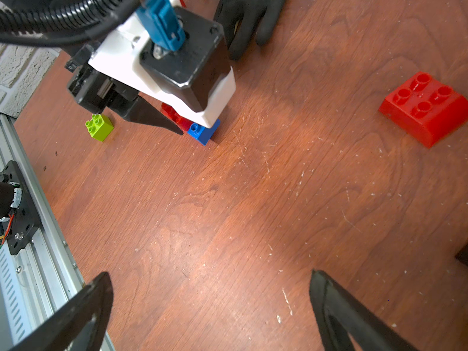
**Would denying that the black knitted glove is to the left of the lime green square brick at 100,126 be a mistake?
1) yes 2) no**
2

**If the gripper moved a little to the right in this view, would it get closer to the black knitted glove?
1) no 2) yes**
2

**To push the lime green square brick at 100,126 toward the gripper, which side of it should your hand go on, right or left, as seen from the camera?
1) right 2) left**
2

